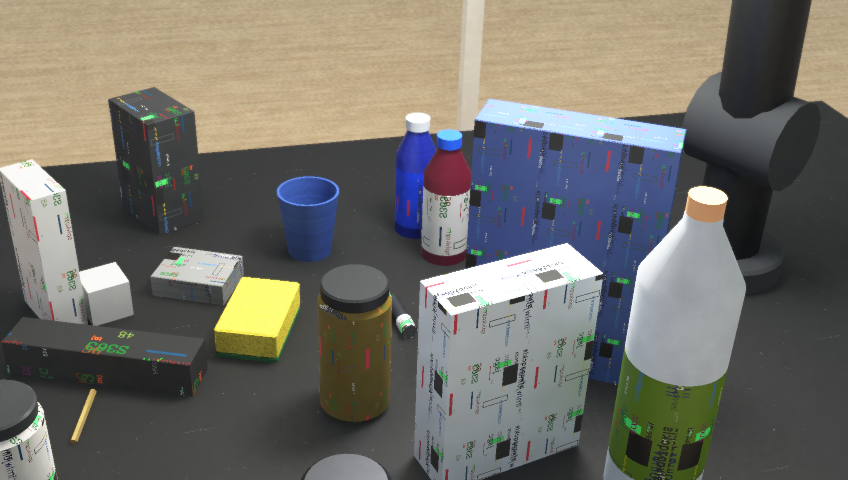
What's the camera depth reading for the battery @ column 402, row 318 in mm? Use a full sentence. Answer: The estimated depth of the battery @ column 402, row 318 from the camera is 1151 mm.
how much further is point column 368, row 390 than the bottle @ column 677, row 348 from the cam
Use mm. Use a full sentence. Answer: Along the optical axis, point column 368, row 390 is offset behind the bottle @ column 677, row 348 by 172 mm.
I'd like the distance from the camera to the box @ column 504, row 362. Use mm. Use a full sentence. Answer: The distance from the camera to the box @ column 504, row 362 comes out to 897 mm.
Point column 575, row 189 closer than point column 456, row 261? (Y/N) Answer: Y
